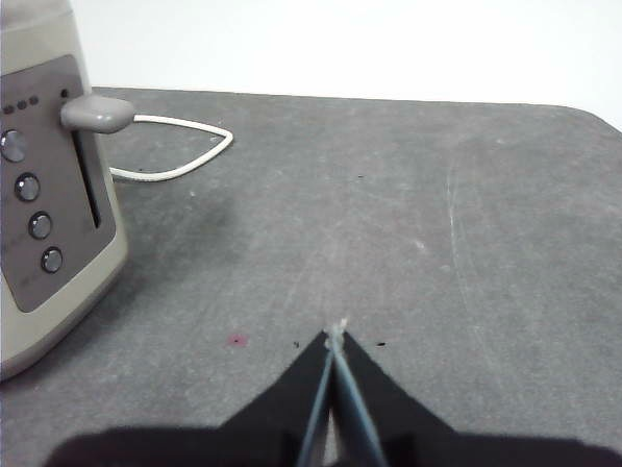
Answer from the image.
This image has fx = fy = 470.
Right now, the button at (13,141) is 7.1 inches from the gripper tips.
The distance separating the grey lever knob at (94,114) from the fingertips is 7.1 inches.
